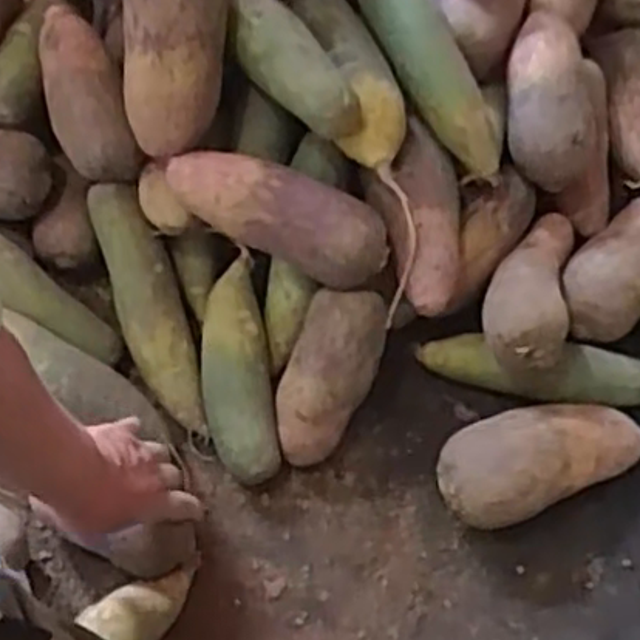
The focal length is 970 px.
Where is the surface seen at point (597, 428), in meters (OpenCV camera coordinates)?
(0.215, 0.085, 0.770)

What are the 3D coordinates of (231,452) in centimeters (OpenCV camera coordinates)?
(-7.0, 10.3, 75.0)

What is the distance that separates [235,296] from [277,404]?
97 millimetres

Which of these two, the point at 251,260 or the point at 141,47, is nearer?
the point at 141,47

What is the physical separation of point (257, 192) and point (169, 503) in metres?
0.23

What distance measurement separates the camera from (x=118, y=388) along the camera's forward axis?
0.75 metres

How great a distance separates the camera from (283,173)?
72.0 centimetres

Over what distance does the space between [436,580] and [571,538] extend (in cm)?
11.3

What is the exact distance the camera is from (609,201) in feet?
2.88

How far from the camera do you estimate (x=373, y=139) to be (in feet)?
2.38

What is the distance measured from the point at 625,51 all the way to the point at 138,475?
56.8 centimetres

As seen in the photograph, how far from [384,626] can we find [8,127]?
495 mm

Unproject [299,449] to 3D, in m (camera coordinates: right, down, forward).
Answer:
(-0.017, 0.101, 0.756)

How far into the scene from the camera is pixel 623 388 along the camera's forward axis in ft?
2.62

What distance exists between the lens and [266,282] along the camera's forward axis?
80.3 centimetres

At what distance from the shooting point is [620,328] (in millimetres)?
804

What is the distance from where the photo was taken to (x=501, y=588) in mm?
775

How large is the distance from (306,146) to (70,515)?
0.34 m

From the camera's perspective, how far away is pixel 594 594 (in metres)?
0.77

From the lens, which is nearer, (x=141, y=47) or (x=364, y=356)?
(x=141, y=47)
